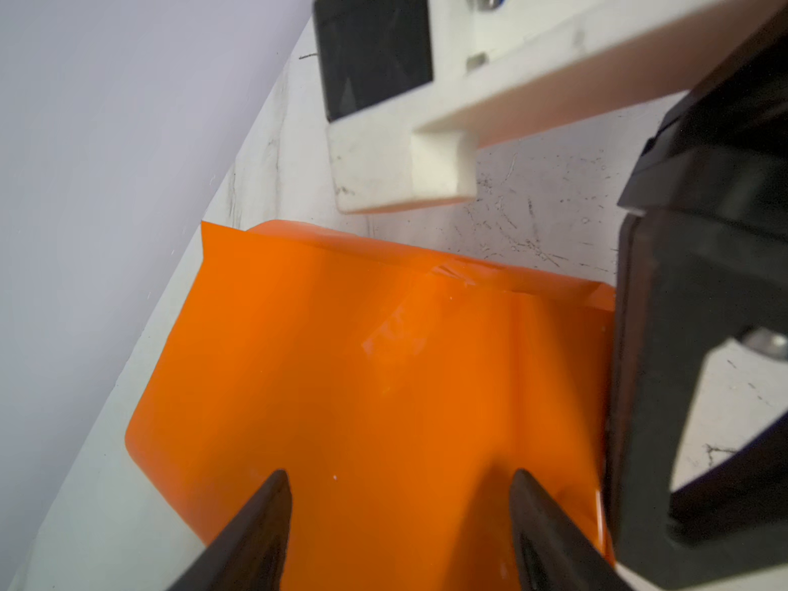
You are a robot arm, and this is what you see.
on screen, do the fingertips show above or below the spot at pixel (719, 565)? above
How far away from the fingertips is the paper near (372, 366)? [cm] 4.3 cm
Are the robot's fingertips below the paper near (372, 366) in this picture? yes
